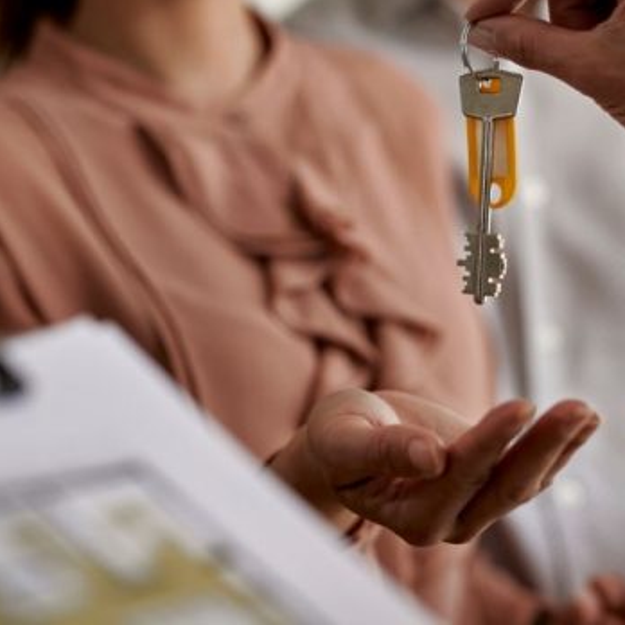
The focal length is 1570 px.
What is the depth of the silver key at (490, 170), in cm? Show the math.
Edges: (492, 66), (490, 299)
Real size ≈ 10.0 cm
Size in pixels = √((492 − 490)² + (299 − 66)²) = 233 px
Depth = focal length × real size / size in pixels = 1570 × 10.0 / 233 = 67.4 cm
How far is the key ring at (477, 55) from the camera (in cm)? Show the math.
Edges: (464, 23), (500, 69)
Real size ≈ 2.5 cm
Size in pixels = √((500 − 464)² + (69 − 23)²) = 58 px
Depth = focal length × real size / size in pixels = 1570 × 2.5 / 58 = 67.7 cm
